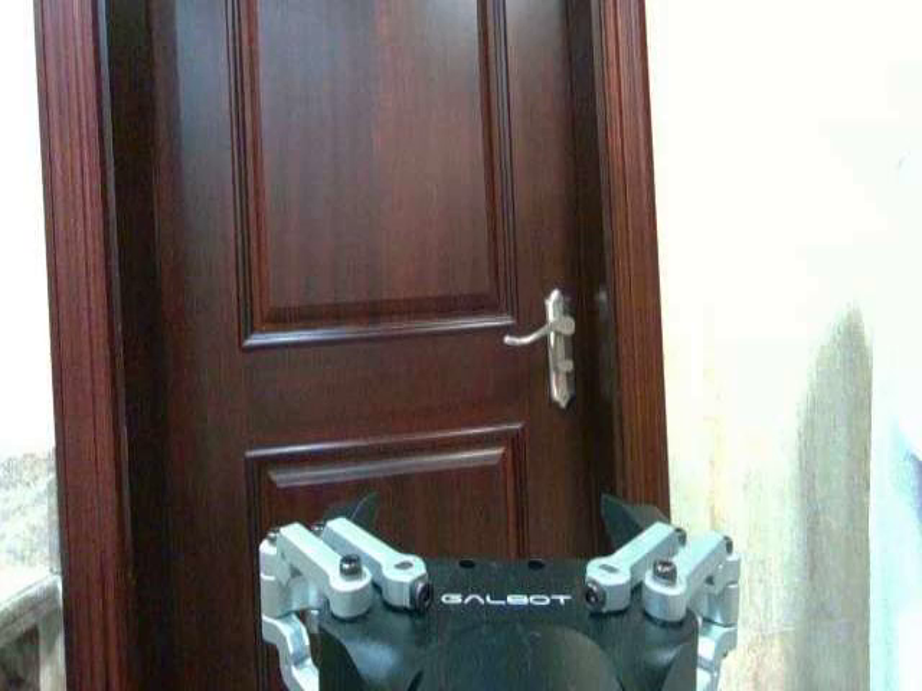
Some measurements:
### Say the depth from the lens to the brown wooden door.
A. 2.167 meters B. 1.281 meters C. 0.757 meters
C.

